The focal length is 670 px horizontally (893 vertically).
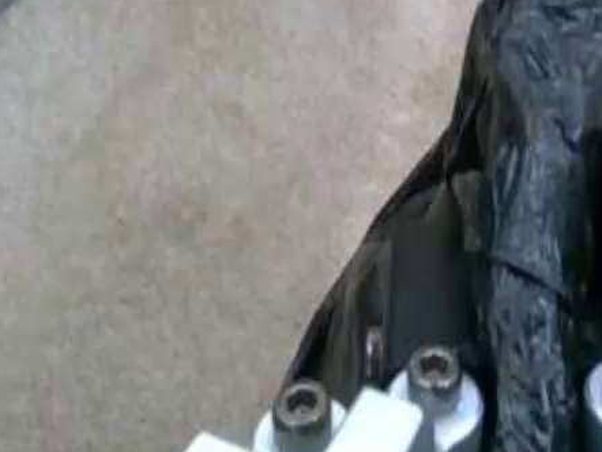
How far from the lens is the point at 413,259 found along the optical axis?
113 millimetres

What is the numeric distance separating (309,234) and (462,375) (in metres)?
0.41

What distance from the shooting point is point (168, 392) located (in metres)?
0.43

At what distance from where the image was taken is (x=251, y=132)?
0.55 metres

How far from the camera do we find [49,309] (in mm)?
452

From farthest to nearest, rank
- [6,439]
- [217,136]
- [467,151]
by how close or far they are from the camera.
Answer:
1. [217,136]
2. [6,439]
3. [467,151]

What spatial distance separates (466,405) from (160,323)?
383 mm

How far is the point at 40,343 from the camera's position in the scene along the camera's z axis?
1.444 ft

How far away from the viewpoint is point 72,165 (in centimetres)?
51.1

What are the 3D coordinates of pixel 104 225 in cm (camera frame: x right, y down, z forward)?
(-13.1, -0.1, 48.9)

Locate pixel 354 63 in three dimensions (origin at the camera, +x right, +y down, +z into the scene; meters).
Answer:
(0.051, -0.113, 0.616)

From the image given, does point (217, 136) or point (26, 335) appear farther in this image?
point (217, 136)

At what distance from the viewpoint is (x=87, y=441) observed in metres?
0.41

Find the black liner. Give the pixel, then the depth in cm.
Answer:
(540, 174), 10.2 cm

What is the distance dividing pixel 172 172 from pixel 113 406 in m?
0.15

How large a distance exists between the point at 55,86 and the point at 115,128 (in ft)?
0.18

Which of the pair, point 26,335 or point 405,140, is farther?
point 405,140

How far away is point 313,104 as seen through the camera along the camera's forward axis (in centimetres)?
58.1
